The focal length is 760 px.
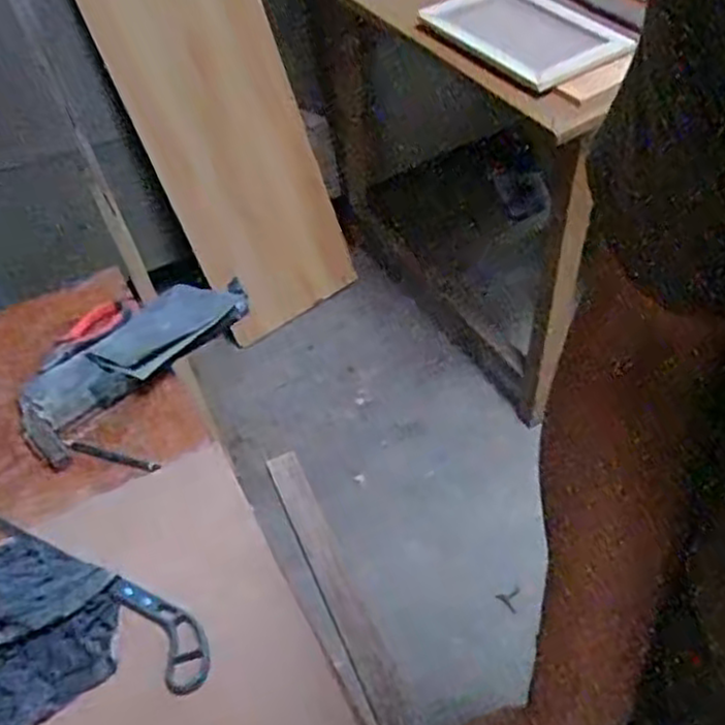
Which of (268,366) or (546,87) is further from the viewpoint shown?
(268,366)

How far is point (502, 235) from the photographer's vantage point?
1.781 m

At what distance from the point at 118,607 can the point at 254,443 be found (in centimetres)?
96.6

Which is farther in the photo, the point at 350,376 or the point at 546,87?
the point at 350,376

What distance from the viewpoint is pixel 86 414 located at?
806 mm

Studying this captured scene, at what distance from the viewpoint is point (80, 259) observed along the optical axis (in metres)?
1.625

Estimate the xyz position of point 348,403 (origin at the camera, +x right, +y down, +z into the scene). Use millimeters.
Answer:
(-29, 88, 1672)

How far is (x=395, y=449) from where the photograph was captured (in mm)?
1661

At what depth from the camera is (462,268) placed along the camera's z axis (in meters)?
1.777

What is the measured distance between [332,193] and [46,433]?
124.9 centimetres

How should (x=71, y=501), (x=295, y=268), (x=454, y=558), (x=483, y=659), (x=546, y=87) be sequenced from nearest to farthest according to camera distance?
(x=71, y=501)
(x=546, y=87)
(x=483, y=659)
(x=454, y=558)
(x=295, y=268)

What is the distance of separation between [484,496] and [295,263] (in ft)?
2.698

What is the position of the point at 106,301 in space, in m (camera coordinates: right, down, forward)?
(-0.305, -0.074, 0.927)

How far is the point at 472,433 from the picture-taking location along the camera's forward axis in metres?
1.706

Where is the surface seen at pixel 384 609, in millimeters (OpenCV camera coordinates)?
(44, 468, 1480)

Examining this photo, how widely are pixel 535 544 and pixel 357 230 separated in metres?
0.849

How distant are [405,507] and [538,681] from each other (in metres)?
1.113

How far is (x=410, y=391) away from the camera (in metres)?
1.713

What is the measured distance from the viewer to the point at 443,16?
1.190 m

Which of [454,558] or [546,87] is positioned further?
[454,558]

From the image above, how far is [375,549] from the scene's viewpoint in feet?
5.088

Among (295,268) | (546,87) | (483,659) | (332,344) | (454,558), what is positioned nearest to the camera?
(546,87)

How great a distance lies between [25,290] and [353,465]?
0.774 m
